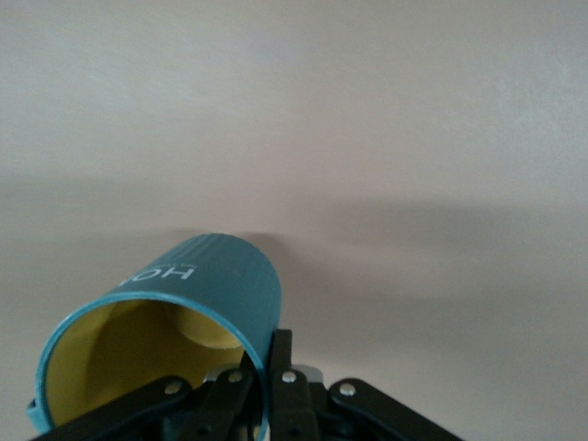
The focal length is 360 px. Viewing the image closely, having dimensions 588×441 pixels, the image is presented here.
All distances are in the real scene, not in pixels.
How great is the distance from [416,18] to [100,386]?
26.6 centimetres

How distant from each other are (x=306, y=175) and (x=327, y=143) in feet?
0.083

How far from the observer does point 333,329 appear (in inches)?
10.63

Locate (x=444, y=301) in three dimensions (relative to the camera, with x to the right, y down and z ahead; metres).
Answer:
(0.110, 0.060, 0.264)

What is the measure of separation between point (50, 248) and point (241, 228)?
0.142m

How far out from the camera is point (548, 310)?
0.265m

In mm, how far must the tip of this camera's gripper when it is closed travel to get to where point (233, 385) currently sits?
52

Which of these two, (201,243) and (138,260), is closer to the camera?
(201,243)

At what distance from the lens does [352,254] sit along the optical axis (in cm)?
25.7

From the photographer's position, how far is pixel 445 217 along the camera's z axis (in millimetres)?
250

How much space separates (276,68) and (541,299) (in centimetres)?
25.5

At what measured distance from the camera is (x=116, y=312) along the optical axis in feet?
0.552

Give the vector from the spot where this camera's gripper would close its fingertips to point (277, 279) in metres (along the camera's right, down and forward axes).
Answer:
(0.000, -0.025, 0.050)

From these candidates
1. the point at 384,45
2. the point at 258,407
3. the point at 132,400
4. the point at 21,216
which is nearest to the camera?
the point at 132,400

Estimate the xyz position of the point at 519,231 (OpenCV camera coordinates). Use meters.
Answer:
(0.160, 0.007, 0.252)

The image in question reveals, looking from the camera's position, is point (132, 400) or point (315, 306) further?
point (315, 306)

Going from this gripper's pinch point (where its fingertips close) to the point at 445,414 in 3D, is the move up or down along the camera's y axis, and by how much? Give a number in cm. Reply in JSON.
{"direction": "down", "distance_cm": 9.7}

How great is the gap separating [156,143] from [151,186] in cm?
3.0

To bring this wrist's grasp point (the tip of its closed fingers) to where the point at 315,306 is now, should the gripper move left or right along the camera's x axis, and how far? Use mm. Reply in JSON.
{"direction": "right", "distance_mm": 25}

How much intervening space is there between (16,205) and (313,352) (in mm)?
243

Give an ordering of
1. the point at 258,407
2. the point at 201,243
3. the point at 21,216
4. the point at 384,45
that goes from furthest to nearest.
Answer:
1. the point at 21,216
2. the point at 384,45
3. the point at 201,243
4. the point at 258,407

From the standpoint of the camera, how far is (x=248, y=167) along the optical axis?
0.244m

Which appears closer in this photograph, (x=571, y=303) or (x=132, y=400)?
(x=132, y=400)

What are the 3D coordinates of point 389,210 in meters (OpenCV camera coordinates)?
(0.065, -0.008, 0.250)

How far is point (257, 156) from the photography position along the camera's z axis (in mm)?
242

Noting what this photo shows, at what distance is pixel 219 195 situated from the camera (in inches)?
9.78

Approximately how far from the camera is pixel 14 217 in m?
0.253
